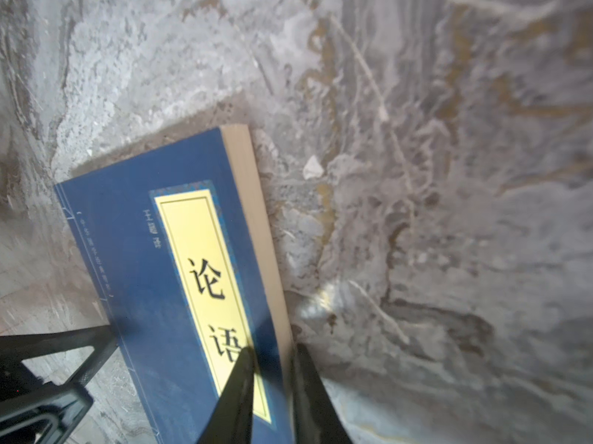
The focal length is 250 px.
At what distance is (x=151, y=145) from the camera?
0.101 metres

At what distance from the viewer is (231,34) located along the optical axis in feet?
0.235

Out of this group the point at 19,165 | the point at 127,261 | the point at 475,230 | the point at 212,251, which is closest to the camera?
the point at 475,230

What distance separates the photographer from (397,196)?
67mm

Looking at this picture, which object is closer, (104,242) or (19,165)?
(104,242)

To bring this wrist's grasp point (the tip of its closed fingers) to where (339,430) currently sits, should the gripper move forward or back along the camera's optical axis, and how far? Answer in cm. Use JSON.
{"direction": "back", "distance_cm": 3.5}

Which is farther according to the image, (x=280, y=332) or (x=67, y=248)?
(x=67, y=248)

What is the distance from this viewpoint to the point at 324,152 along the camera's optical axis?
7.1 cm

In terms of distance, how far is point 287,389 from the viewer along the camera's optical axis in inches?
3.49

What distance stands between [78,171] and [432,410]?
195 mm

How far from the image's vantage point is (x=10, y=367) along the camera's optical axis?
130mm

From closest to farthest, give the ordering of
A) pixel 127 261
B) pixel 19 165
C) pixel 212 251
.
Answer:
pixel 212 251
pixel 127 261
pixel 19 165

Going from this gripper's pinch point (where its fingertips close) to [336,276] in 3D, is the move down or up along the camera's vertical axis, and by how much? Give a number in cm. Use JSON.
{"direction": "up", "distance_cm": 3.3}

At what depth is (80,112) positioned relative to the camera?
0.115m

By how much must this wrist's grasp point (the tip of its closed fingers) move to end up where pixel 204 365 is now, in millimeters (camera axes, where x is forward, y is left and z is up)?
(12, 33, -9)

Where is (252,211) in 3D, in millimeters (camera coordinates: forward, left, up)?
(75, 14, 3)

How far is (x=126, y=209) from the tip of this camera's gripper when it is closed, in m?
0.086

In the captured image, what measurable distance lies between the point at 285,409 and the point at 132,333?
0.338 feet

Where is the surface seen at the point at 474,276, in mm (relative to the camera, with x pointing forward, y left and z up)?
(65, -43, -13)

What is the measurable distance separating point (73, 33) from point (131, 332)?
5.61 inches

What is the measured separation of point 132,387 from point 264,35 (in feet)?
0.816

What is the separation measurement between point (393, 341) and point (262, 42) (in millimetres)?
91

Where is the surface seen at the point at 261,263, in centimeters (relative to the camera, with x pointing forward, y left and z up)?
(7.7, 1.1, -1.2)

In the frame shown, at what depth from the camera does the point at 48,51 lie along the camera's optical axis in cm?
11.3

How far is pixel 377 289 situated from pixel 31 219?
0.911ft

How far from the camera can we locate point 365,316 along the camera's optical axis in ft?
0.267

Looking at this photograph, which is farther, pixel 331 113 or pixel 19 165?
pixel 19 165
